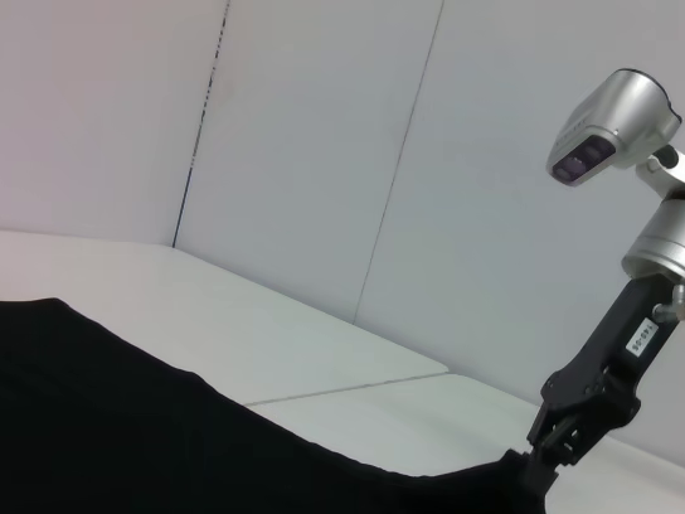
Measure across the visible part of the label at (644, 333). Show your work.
Physical size ~ 2.6 cm
Edges: (632, 352), (652, 322)
Apparent size = sqrt((652 - 632)**2 + (352 - 322)**2) = 36 px
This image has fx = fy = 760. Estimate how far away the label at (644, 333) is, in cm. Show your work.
Distance from the camera = focal length * physical size / apparent size = 760 * 2.6 / 36 = 54.9 cm
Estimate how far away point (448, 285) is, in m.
1.039
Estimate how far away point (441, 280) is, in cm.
104.4
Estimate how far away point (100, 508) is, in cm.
44.4
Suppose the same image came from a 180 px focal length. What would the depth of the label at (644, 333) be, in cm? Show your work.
Distance from the camera = focal length * physical size / apparent size = 180 * 2.6 / 36 = 13.0 cm
